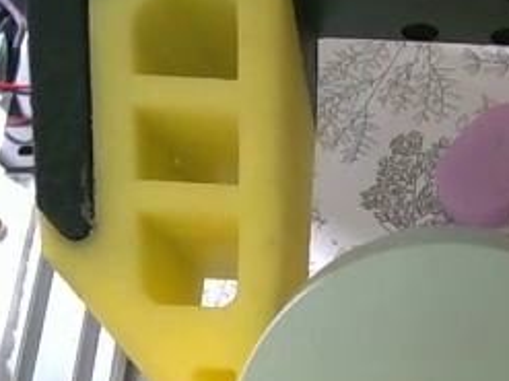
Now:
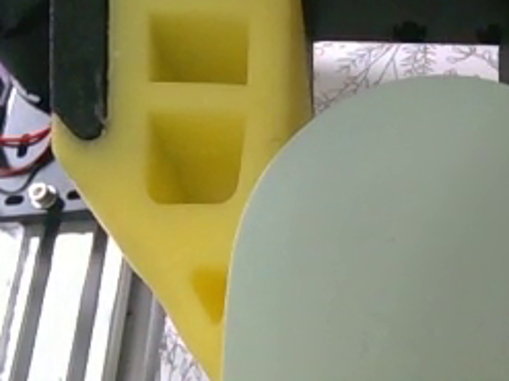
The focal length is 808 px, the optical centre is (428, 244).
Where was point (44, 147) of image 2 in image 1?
hidden
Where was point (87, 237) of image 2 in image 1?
hidden
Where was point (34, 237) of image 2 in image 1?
hidden
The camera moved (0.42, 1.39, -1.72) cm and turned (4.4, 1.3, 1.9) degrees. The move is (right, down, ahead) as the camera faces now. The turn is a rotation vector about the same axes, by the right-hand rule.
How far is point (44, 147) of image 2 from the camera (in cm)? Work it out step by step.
In image 1: hidden, so can't triangulate
Depth by eye ≈ 43.3 cm
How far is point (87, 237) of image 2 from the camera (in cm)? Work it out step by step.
In image 1: hidden, so can't triangulate
Depth by eye ≈ 41.9 cm
